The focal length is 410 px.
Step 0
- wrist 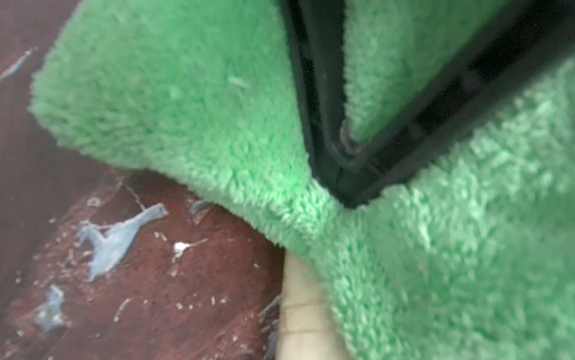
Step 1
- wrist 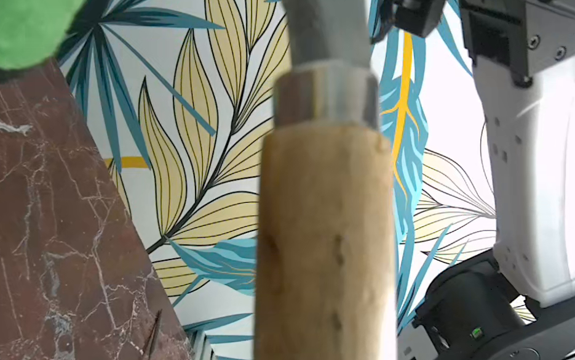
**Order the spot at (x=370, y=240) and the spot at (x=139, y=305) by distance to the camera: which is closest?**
the spot at (x=370, y=240)

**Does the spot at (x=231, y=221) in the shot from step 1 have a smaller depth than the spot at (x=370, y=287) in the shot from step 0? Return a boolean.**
false

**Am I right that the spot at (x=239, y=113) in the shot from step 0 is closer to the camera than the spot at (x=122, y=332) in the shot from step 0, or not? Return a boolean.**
true

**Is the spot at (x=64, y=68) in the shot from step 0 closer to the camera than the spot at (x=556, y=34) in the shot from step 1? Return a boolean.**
true

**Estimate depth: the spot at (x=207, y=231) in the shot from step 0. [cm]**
12.3 cm

